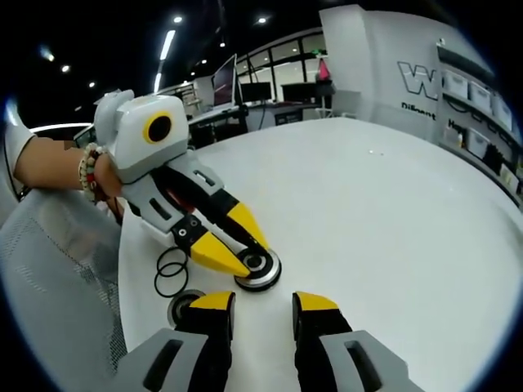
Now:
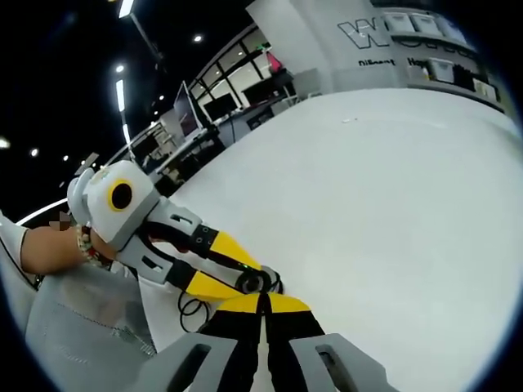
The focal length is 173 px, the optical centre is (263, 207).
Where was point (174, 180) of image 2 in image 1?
hidden
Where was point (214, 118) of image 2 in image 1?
[245, 100]
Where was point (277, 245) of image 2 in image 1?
[275, 238]
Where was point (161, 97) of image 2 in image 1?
[204, 61]
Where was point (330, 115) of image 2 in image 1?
[358, 141]
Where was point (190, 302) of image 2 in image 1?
[171, 264]
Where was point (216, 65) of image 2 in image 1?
[268, 52]
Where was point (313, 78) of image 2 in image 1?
[353, 100]
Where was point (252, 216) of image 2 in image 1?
[258, 203]
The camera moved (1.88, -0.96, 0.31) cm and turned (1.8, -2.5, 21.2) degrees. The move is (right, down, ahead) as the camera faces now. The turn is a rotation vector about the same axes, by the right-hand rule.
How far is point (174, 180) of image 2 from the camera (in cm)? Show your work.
Match in image 1: hidden, so can't triangulate
Estimated depth ≈ 343.4 cm
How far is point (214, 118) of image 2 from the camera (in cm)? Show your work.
Match in image 1: (245, 100)
Lens distortion: too large to triangulate
Estimated depth ≈ 232.2 cm
